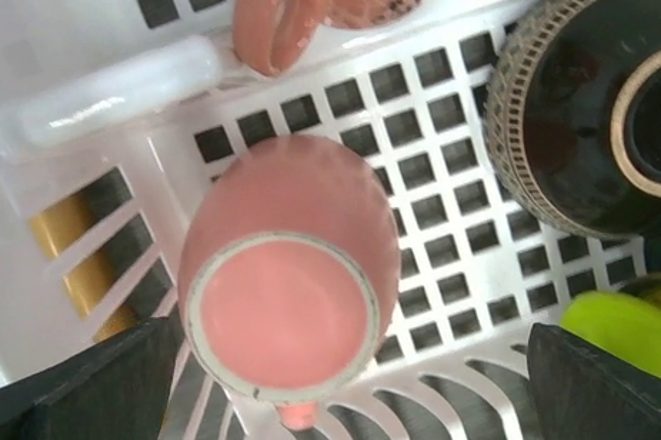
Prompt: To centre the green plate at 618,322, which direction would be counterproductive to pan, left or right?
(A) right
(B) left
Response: B

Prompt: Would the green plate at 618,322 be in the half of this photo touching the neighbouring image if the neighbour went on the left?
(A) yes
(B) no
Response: B

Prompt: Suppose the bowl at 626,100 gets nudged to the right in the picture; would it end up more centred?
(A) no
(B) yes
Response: A

